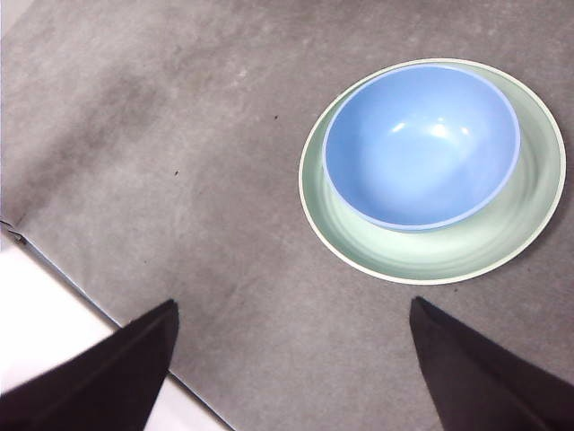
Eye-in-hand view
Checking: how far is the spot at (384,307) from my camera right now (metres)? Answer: about 0.315 m
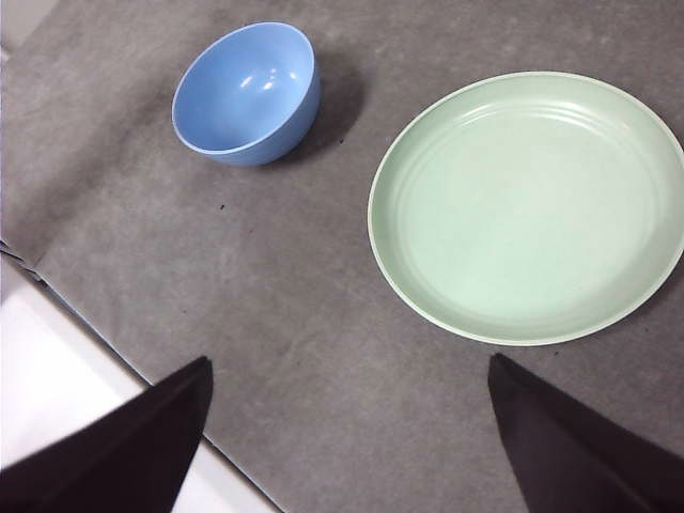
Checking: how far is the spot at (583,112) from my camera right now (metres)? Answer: about 0.341 m
